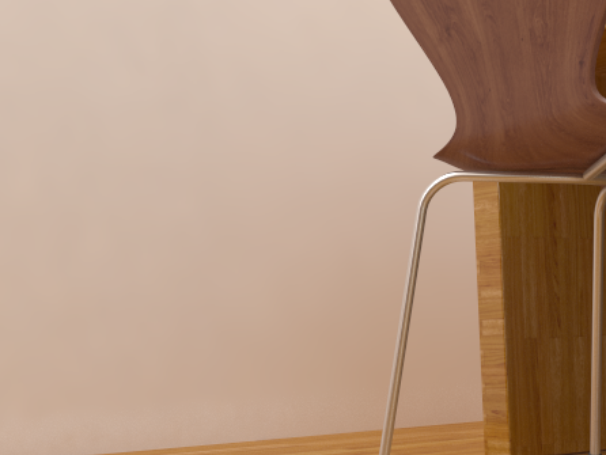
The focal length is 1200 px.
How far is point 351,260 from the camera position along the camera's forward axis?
7.60ft

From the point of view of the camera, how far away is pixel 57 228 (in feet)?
6.42

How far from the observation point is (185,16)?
2.15 meters

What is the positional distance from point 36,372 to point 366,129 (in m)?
0.83

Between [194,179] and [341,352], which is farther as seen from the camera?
[341,352]

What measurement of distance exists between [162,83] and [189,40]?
0.10 metres

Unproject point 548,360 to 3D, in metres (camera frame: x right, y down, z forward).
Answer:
(0.35, 0.19, 1.77)

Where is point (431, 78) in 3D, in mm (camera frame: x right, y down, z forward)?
(252, -296, 2484)

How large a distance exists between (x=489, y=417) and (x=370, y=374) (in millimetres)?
600

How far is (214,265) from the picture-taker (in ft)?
7.00

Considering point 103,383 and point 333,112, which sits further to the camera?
point 333,112

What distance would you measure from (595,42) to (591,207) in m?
0.67

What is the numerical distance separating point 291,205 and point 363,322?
10.7 inches

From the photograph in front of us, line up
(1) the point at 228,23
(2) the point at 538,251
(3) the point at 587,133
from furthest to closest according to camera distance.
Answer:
(1) the point at 228,23 → (2) the point at 538,251 → (3) the point at 587,133

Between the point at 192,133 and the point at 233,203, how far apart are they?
15 centimetres

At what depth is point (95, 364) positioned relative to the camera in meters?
1.97

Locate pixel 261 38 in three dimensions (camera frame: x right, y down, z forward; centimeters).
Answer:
(-8, -35, 224)

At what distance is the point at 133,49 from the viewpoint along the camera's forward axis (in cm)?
208

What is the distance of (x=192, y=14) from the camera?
216cm

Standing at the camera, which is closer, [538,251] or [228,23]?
[538,251]

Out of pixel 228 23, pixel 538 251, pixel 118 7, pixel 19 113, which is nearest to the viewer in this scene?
pixel 538 251

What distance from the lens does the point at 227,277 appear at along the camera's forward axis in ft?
7.04

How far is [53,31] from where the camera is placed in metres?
1.99
